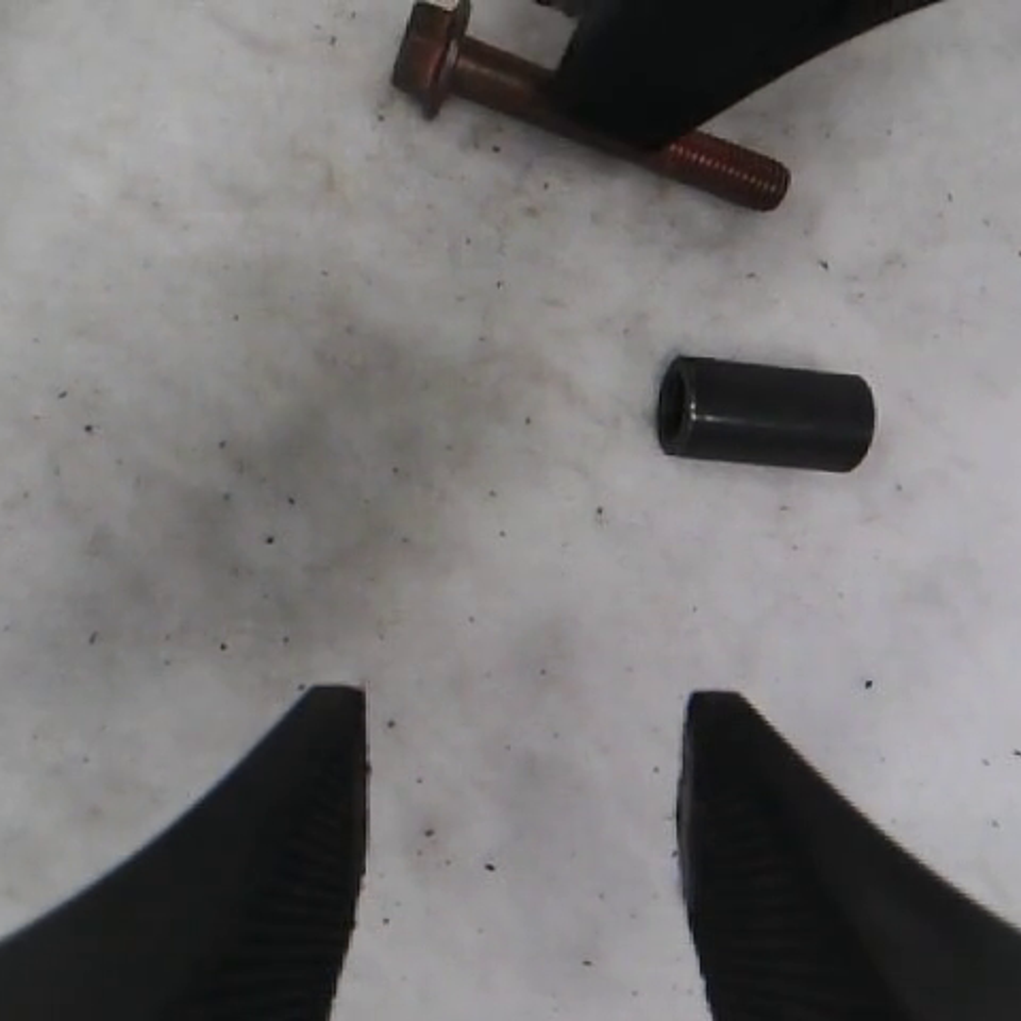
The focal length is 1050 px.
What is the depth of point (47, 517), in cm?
16.6
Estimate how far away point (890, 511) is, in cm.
19.5
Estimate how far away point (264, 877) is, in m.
0.078
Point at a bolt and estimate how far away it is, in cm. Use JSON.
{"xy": [471, 71], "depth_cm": 17.8}
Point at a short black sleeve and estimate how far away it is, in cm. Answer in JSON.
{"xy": [766, 415], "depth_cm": 17.7}
